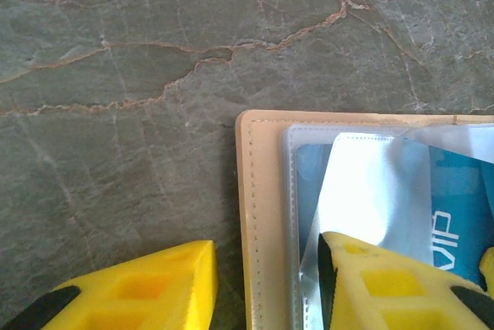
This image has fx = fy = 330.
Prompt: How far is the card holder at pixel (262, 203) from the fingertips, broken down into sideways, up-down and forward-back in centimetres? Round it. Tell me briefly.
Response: The move is 0 cm left, 1 cm up and 1 cm forward.

